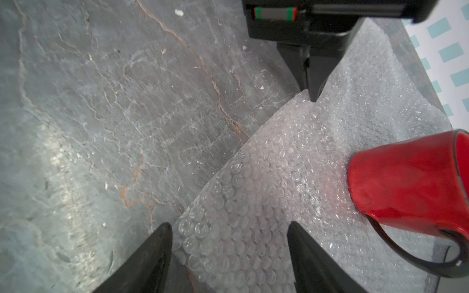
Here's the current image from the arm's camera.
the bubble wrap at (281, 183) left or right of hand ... Right
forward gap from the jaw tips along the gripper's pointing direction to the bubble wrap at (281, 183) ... 0.066 meters
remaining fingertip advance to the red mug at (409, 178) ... 0.058 meters
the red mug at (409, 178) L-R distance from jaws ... Right: 0.161 meters
